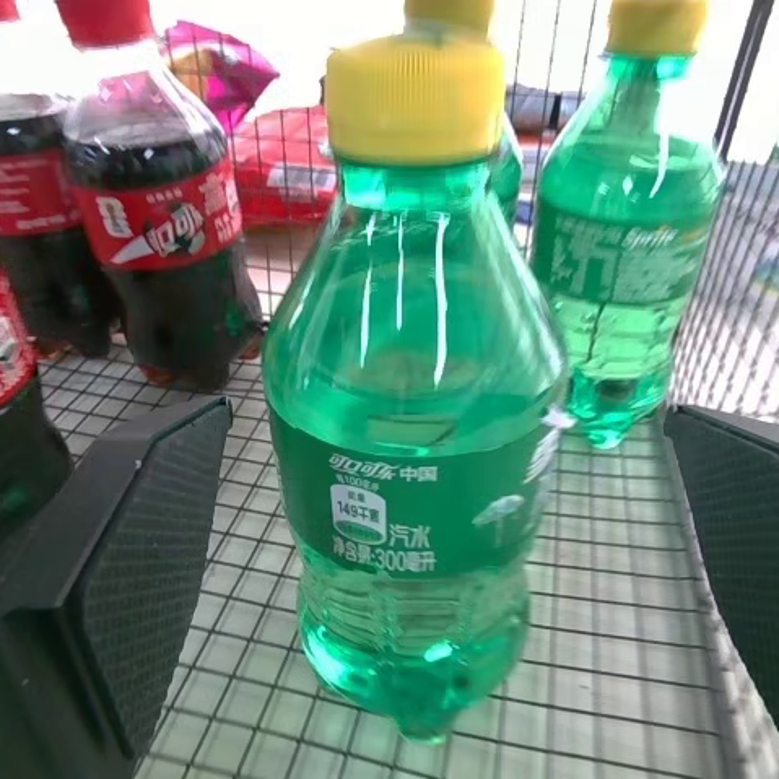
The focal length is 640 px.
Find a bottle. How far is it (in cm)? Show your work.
Position in the image: (399, 511)
Opposite edges: (271, 408), (564, 366)
Size in pixels = √((564 - 271)² + (408 - 366)²) = 296 px
True size ≈ 5.8 cm
Depth = focal length × true size / size in pixels = 640 × 5.8 / 296 = 12.5 cm
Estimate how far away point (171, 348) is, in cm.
28.2
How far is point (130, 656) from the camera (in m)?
0.064
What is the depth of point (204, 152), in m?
0.247
